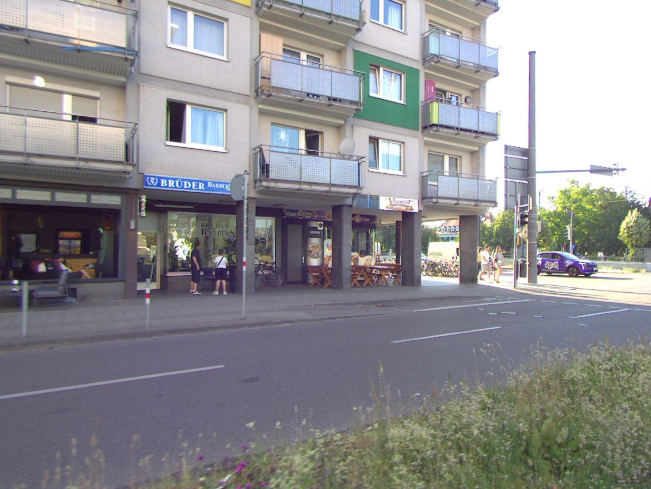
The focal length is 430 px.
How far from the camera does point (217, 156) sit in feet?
44.6

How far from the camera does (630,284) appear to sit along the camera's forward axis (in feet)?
62.4

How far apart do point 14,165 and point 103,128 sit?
2.28m

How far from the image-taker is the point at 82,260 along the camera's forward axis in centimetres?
1484

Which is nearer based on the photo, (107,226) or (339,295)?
(339,295)

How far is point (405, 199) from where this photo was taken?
57.7 feet

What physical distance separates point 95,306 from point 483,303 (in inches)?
409

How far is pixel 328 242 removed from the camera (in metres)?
19.3

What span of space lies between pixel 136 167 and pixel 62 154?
1874mm

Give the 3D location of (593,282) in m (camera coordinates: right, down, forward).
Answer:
(13.13, 1.76, 20.66)

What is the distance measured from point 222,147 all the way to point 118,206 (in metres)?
3.47

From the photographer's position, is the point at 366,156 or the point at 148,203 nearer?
the point at 148,203

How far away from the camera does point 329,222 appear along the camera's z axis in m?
16.6

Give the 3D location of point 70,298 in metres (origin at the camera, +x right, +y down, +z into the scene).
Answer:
(-6.89, 1.41, 11.79)

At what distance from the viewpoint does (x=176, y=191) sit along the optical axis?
1394 cm

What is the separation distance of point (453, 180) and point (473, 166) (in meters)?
2.67

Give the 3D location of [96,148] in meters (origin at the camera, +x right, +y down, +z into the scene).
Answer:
(-5.80, -2.34, 11.08)

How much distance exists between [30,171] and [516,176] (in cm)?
2103

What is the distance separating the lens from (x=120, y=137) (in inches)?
476

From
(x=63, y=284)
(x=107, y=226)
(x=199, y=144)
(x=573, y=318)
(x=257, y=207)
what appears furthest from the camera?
(x=257, y=207)

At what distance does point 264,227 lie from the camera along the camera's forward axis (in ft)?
57.9

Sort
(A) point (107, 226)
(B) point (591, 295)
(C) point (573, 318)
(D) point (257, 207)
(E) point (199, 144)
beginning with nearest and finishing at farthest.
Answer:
1. (C) point (573, 318)
2. (E) point (199, 144)
3. (B) point (591, 295)
4. (A) point (107, 226)
5. (D) point (257, 207)
